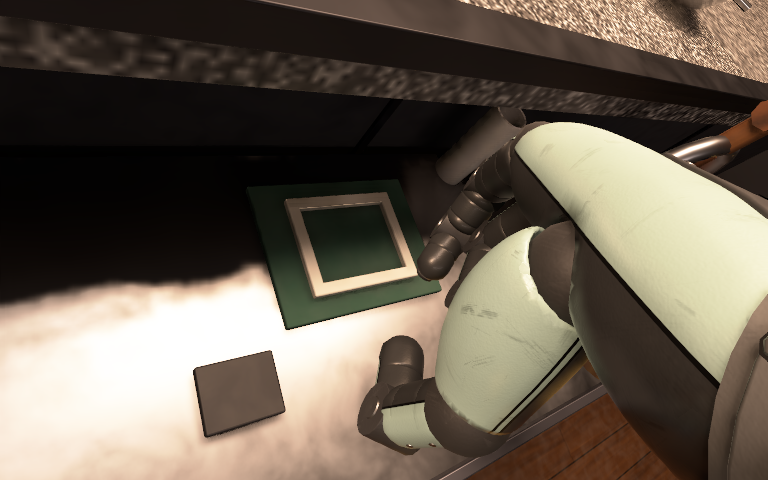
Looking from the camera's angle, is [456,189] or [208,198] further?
[456,189]

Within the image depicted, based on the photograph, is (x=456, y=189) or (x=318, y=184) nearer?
(x=318, y=184)

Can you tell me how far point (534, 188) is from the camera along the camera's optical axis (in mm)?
105

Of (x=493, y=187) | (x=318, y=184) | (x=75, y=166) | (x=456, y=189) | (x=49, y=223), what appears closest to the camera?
(x=493, y=187)

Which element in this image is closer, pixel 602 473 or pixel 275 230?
pixel 275 230

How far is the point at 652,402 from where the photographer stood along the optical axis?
6.1 centimetres

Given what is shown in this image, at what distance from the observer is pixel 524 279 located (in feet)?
0.28

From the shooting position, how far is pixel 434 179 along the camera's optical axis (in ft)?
1.86

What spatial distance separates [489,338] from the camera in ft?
0.30

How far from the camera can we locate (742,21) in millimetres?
881

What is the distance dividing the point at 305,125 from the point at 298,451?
0.32 m

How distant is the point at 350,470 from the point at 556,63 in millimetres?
362

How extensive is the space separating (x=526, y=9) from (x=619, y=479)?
183.7cm

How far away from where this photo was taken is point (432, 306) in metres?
0.48

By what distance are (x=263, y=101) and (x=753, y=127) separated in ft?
1.49

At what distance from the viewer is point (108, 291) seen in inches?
13.12

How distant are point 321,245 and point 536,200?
13.54 inches

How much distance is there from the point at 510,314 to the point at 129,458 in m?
0.31

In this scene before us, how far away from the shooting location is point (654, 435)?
0.206 feet

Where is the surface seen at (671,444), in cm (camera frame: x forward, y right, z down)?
(6.0, 3.9, 2.7)

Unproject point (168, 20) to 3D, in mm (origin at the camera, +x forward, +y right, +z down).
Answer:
(201, -96, -98)

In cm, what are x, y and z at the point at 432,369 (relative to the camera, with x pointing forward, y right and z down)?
(44.5, 4.8, 12.8)

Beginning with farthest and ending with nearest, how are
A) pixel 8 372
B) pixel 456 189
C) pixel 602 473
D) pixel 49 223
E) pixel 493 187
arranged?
pixel 602 473, pixel 456 189, pixel 49 223, pixel 8 372, pixel 493 187
